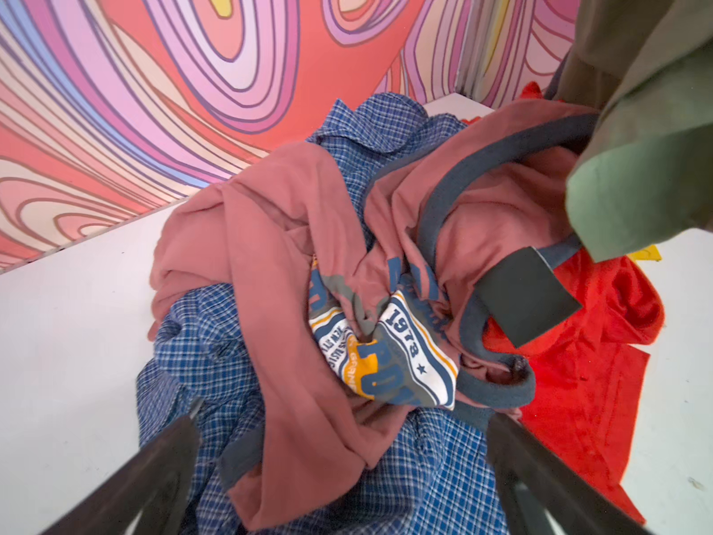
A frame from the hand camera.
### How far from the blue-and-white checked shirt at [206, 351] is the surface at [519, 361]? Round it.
Roughly 8 in.

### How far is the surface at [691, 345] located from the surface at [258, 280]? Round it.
Roughly 15 in.

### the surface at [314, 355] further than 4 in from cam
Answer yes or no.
Yes.

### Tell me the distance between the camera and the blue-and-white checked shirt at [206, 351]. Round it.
Roughly 7 in.

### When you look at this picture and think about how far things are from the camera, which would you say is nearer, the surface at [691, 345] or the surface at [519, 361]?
The surface at [519, 361].

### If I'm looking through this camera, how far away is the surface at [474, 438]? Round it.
Roughly 8 in.

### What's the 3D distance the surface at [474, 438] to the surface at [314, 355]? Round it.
Roughly 5 in.

